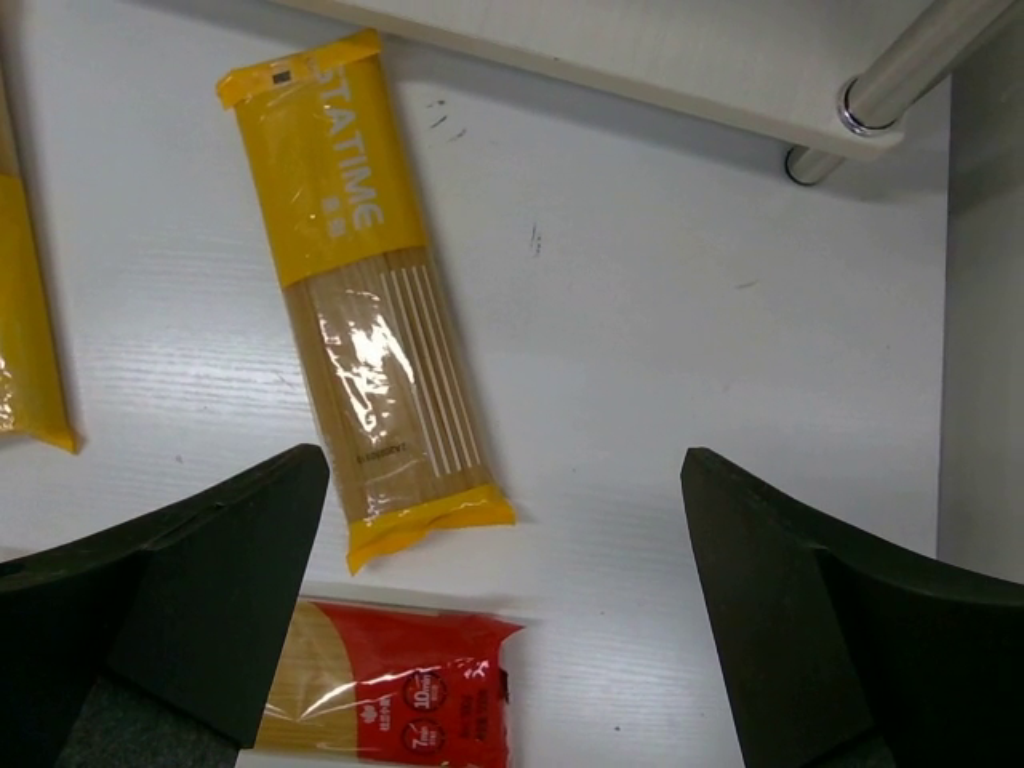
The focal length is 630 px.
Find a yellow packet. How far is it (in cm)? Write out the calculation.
Location: (381, 364)
Edge pixels: (293, 56), (429, 530)
Apparent size = √((429 - 293)² + (530 - 56)²) = 493 px
Real size ≈ 26.2 cm
Depth = focal length × real size / apparent size = 630 × 26.2 / 493 = 33.5 cm
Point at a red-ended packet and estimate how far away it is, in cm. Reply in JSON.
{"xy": [400, 687], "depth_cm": 30.2}
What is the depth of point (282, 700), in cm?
30.5
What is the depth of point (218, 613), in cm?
10.0
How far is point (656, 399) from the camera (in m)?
0.348
